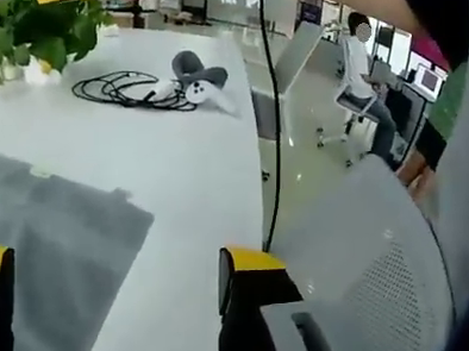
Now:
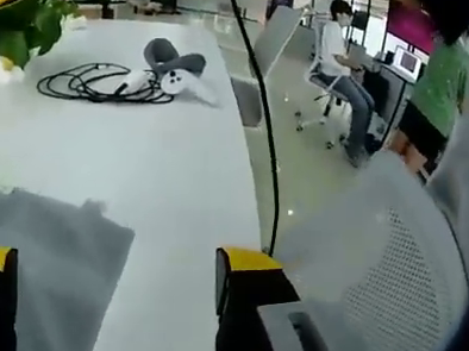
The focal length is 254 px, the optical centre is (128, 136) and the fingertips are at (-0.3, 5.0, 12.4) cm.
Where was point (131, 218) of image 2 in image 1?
[152, 204]
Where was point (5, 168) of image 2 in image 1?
[43, 158]
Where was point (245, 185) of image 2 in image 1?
[254, 190]
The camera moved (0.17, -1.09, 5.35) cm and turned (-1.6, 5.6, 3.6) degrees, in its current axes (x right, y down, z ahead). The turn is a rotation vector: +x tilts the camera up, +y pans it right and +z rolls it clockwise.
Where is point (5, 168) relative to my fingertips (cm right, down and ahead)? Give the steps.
In image 1: (43, 158)
Lens distortion: too large to triangulate
Estimated depth ~ 32.9 cm
Right of the camera ~ -17.5 cm
Down from the camera ~ 4.5 cm
Offset = (right, down, depth) - fingertips = (-17.5, 4.5, 32.9) - (-0.3, 5.0, 12.4) = (-17.2, -0.5, 20.5) cm
Between the fingers? no
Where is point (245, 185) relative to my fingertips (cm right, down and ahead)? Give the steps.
In image 1: (254, 190)
Lens distortion: too large to triangulate
Estimated depth ~ 31.8 cm
Right of the camera ~ 16.2 cm
Down from the camera ~ 6.7 cm
Offset = (right, down, depth) - fingertips = (16.2, 6.7, 31.8) - (-0.3, 5.0, 12.4) = (16.5, 1.7, 19.4) cm
Between the fingers? no
